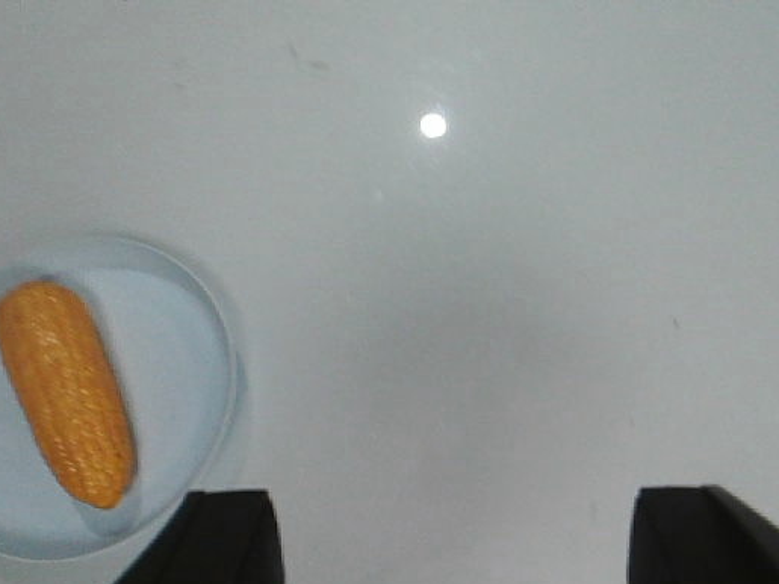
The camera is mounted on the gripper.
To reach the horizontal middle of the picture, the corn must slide right.
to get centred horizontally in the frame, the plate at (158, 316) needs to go right.
